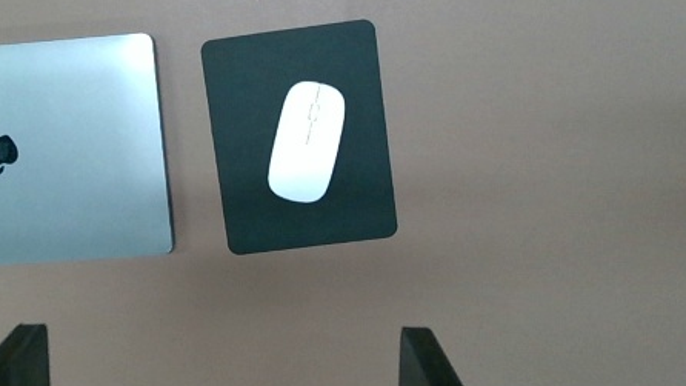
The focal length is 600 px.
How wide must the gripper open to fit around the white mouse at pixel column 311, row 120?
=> Approximately 0.060 m.
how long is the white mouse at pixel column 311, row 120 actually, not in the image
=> Approximately 0.113 m.
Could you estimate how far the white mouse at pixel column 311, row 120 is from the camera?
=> Approximately 0.564 m.
